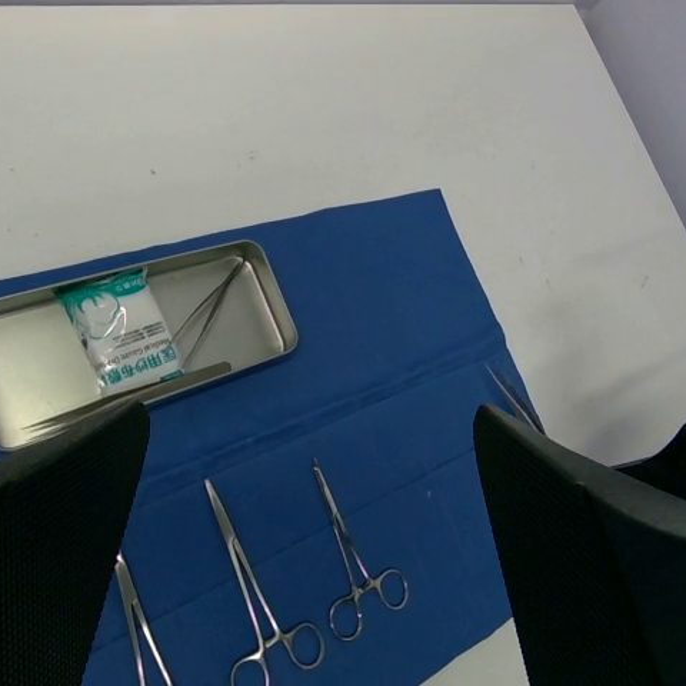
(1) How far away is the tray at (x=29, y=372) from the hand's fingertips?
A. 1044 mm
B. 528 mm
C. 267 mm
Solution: C
